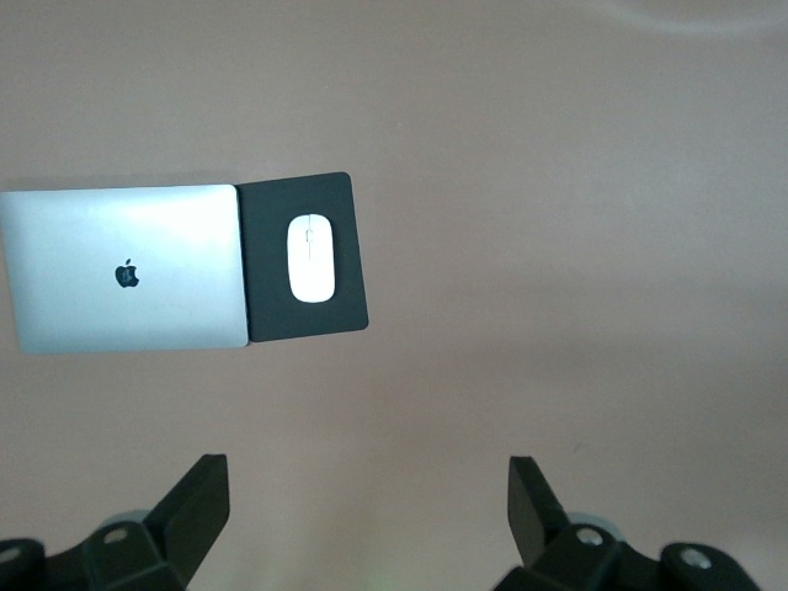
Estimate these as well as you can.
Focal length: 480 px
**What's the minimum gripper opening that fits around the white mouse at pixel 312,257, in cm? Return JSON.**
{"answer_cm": 5.8}

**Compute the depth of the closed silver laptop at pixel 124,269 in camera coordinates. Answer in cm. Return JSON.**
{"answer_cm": 61.2}

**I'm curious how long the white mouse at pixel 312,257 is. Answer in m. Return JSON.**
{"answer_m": 0.113}

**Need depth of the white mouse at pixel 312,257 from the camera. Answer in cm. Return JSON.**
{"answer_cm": 61.8}

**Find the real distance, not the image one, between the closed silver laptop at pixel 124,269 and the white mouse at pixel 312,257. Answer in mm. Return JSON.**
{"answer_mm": 242}

